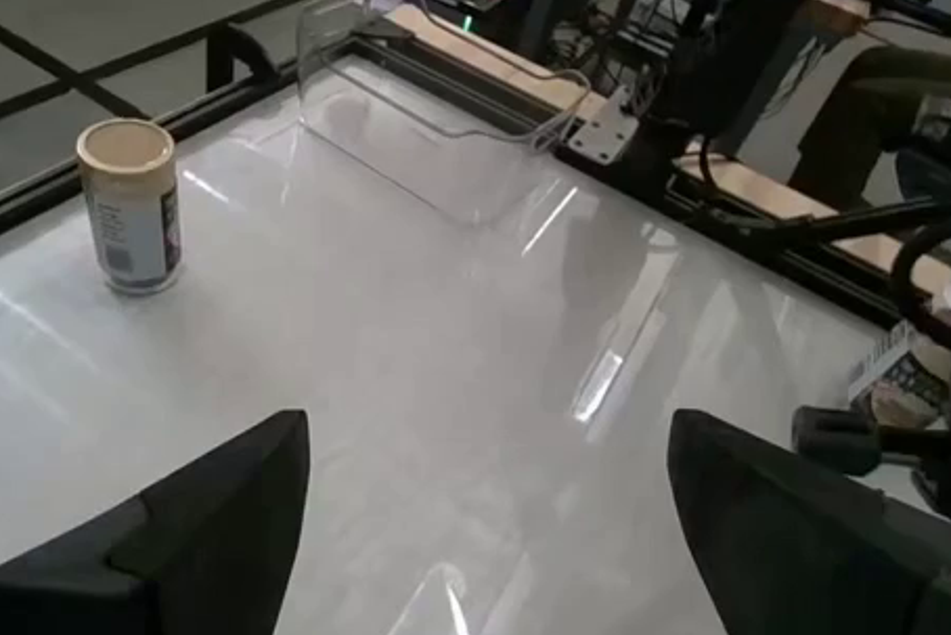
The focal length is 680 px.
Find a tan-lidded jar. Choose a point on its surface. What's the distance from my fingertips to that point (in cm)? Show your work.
Where the fingertips would meet: at (496, 445), depth: about 11.0 cm
Tan-lidded jar: at (124, 145), depth: about 45.2 cm
Forward = object depth - fingertip depth = 45.2 - 11.0 = 34.2 cm
Right of the fingertips: about -21.7 cm
Down from the fingertips: about -14.0 cm
Distance = sqrt(forward^2 + right^2 + down^2) = sqrt(34.2^2 + (-21.7)^2 + (-14.0)^2) = 42.9 cm
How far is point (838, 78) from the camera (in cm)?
189.7
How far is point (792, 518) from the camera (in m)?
0.074
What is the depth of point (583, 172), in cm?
73.9
